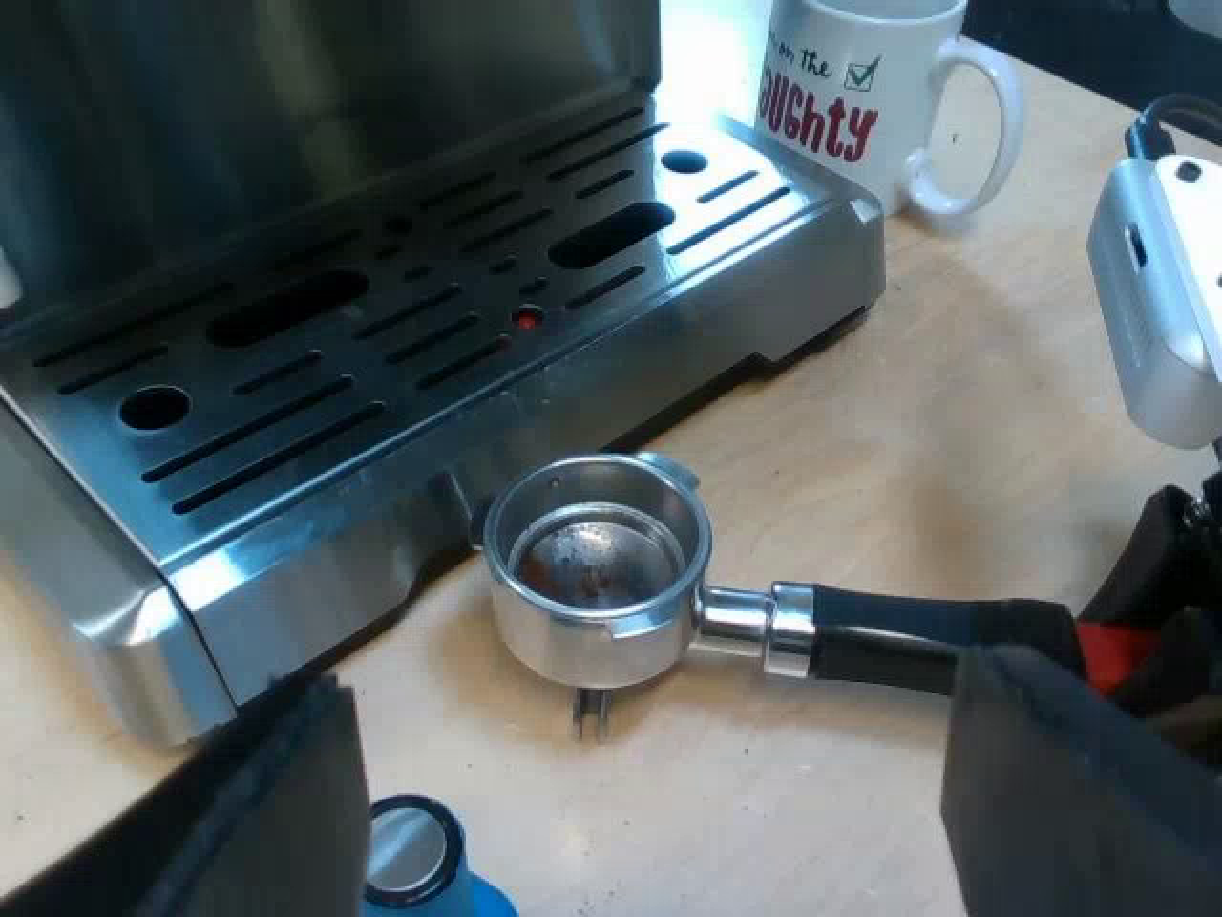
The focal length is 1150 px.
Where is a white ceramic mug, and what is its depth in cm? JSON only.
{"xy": [898, 96], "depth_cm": 48.9}
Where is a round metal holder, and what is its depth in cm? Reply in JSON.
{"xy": [592, 574], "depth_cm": 31.3}
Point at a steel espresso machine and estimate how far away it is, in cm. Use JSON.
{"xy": [382, 344], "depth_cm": 36.2}
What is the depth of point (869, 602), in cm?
32.4
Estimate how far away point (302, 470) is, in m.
0.321
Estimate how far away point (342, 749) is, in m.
0.111
